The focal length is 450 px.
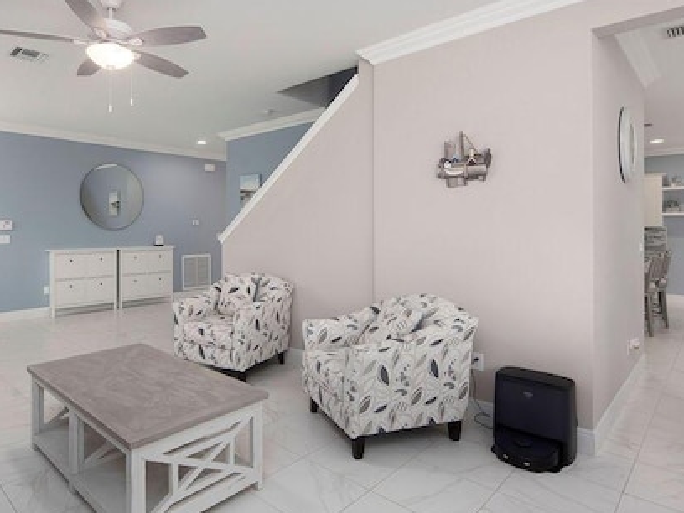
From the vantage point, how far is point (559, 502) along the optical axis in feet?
7.88

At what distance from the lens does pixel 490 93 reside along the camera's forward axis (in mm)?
3072

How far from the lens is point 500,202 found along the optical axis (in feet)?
10.1

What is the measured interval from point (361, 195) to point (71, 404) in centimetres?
257

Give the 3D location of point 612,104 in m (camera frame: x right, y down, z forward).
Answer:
(1.69, -0.99, 3.21)

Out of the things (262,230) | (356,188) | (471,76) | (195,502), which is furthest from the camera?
(262,230)

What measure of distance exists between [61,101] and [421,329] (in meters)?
4.37

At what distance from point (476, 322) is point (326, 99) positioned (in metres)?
3.25

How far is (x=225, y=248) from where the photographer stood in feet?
16.1

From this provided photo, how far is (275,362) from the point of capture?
4.32 metres

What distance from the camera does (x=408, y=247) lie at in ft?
11.4

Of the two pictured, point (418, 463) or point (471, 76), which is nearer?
point (418, 463)

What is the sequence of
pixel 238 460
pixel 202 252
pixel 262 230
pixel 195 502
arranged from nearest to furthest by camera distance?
pixel 195 502 < pixel 238 460 < pixel 262 230 < pixel 202 252

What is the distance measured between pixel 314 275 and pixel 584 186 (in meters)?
2.12

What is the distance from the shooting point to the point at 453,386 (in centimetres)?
279

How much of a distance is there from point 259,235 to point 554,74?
9.19 feet

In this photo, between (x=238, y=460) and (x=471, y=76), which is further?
(x=471, y=76)

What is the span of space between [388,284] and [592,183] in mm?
1437

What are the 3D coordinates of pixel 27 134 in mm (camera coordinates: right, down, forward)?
(-4214, -1632, 5389)

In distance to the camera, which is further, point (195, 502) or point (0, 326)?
point (0, 326)

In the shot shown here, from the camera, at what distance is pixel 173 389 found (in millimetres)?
2152

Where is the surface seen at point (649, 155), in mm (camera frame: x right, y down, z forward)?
(5057, -1750, 8583)

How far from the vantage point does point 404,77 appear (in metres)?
3.43
